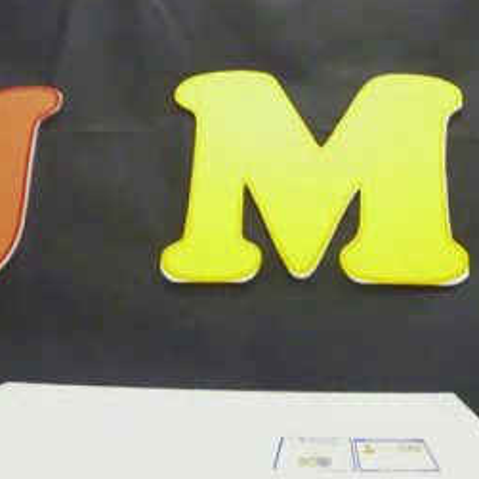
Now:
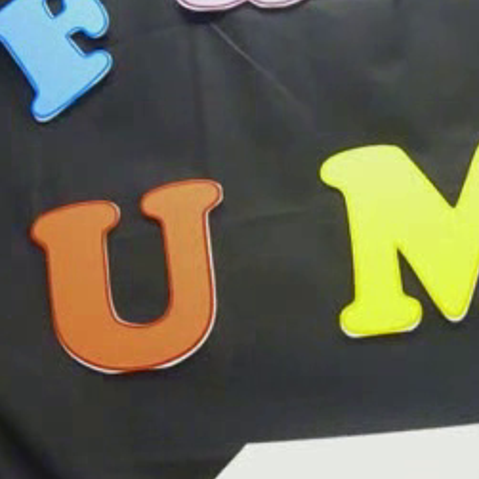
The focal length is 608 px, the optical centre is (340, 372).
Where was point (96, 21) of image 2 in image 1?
out of view
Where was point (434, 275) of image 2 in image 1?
[283, 220]
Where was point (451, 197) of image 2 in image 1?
[321, 135]
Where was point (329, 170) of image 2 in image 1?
[185, 90]
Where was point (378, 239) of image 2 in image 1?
[225, 171]
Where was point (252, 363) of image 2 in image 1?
[56, 300]
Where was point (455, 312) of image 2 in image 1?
[302, 266]
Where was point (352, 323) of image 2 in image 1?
[175, 264]
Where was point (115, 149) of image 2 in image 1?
out of view
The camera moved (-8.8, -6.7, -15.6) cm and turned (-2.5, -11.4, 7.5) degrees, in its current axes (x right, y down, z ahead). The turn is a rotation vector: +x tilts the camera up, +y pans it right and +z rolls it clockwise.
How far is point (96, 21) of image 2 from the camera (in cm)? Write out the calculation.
In image 1: out of view, so can't triangulate
Estimated depth: about 76.8 cm
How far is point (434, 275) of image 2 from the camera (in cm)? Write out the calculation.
In image 1: (283, 220)
Lens distortion: too large to triangulate
Estimated depth: about 80.2 cm
